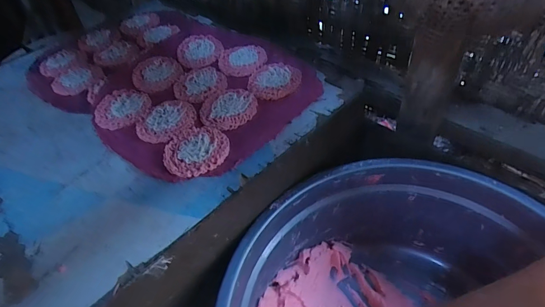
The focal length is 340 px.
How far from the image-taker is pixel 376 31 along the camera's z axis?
0.66 m

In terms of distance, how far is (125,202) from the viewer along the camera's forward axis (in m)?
0.40

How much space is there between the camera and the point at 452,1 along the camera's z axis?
345mm

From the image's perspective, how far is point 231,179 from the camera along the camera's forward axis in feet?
1.30

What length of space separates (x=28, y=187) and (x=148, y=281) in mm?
207

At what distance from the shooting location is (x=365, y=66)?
2.216ft

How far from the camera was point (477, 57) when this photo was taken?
55.9 centimetres

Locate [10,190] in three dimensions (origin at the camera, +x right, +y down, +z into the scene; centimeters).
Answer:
(-31.8, 4.4, 41.6)

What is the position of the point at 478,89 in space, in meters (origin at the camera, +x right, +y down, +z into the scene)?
(0.351, -0.108, 0.586)

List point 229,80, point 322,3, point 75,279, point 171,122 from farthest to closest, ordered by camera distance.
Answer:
point 322,3 > point 229,80 > point 171,122 > point 75,279

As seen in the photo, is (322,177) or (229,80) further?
(229,80)

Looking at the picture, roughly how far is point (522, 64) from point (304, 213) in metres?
0.40

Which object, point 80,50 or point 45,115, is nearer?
point 45,115

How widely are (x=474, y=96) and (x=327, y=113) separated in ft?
1.03

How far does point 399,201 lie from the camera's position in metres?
0.51

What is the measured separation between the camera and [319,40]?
769mm

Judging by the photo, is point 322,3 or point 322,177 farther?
point 322,3

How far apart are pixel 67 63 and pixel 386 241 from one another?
2.044ft

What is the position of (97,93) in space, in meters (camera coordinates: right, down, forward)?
(-0.269, -0.091, 0.527)

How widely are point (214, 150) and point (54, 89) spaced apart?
1.059ft

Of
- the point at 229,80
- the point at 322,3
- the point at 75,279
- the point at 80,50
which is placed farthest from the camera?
the point at 322,3

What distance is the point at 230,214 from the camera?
0.40 metres

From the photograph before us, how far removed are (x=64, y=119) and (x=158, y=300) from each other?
1.063 ft
